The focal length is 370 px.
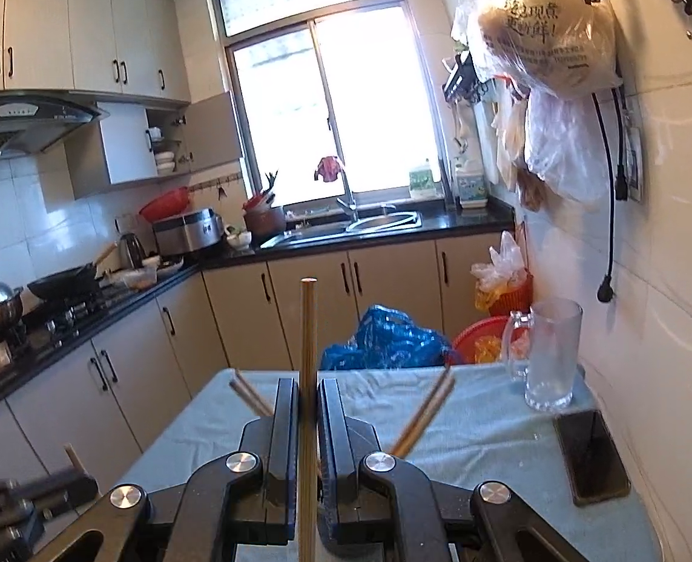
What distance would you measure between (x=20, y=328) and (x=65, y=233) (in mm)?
689

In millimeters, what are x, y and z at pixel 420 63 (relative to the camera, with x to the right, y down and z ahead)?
(451, -1221, 1810)

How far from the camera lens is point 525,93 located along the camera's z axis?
0.66 metres

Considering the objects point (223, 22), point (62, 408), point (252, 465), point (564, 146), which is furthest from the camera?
point (223, 22)

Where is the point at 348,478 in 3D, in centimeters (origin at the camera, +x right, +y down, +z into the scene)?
(0.2, 4.5, 7.7)

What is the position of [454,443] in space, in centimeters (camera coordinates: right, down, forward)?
(15.6, 22.2, 46.6)

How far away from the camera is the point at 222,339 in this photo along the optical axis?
182.7 centimetres

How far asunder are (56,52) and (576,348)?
1875mm

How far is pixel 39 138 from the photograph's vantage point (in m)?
1.08

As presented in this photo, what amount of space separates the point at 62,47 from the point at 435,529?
1811 millimetres

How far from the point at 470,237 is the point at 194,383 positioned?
4.494 feet

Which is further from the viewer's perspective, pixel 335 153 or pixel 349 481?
pixel 335 153

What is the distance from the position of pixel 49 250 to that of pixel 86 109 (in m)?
0.70

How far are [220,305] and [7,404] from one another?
116.6cm

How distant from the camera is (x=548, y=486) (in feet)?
1.15

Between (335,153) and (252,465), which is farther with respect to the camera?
(335,153)

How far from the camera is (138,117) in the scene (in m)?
1.61

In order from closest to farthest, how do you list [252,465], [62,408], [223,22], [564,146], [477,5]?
1. [252,465]
2. [477,5]
3. [564,146]
4. [62,408]
5. [223,22]

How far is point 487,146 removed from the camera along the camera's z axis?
153.3 cm

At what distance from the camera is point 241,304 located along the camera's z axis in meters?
1.73

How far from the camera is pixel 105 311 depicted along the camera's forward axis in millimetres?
1159

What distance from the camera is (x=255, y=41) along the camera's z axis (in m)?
1.93

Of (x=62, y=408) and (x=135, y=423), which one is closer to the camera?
(x=62, y=408)
